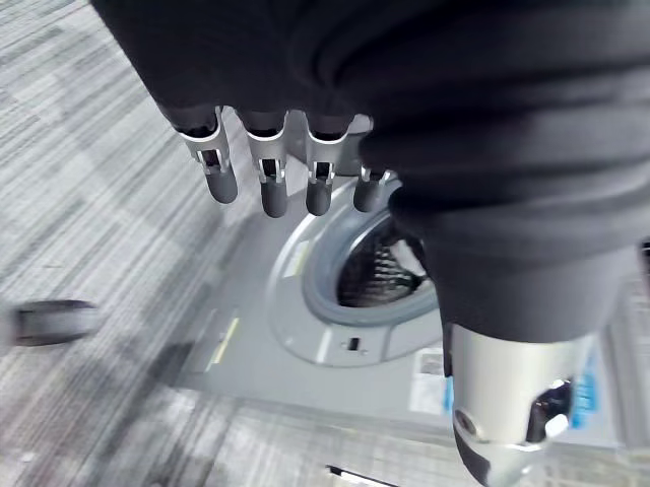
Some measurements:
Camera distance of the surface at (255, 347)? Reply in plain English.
52.2 centimeters or so.
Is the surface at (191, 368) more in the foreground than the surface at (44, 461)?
no
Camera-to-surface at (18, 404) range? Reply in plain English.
Looks like 43.4 centimeters.
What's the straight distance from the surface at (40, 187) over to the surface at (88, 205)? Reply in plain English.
Straight line: 7.0 centimeters.
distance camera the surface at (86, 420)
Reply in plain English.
Close to 48.7 centimeters.
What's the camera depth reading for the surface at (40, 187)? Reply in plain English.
50.8 centimeters.
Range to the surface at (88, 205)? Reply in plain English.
About 55.2 centimeters.
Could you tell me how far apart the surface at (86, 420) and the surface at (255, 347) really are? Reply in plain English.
Looks like 28.3 centimeters.
